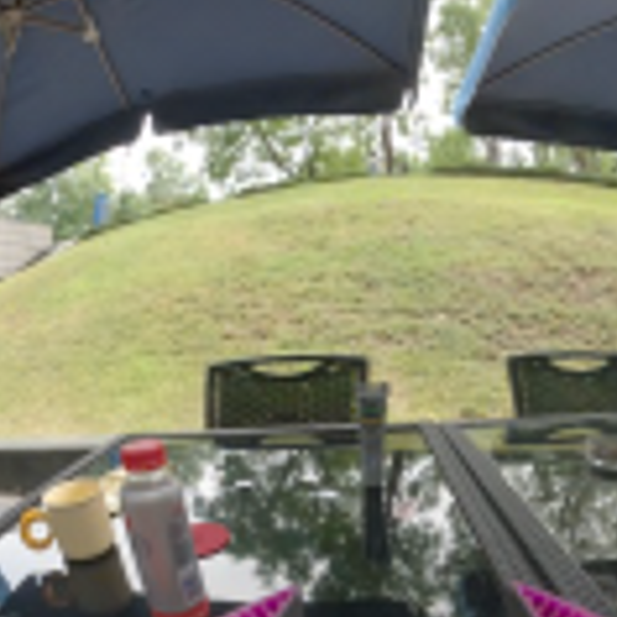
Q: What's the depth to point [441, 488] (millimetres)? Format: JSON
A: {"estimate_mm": 633}
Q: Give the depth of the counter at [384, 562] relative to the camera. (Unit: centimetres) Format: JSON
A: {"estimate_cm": 44.3}
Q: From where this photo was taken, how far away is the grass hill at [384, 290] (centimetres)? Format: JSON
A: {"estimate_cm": 413.2}
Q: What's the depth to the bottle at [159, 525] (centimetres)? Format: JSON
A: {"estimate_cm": 33.3}
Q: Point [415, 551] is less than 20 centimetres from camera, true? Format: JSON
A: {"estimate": false}
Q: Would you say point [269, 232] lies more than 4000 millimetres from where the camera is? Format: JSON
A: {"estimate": true}
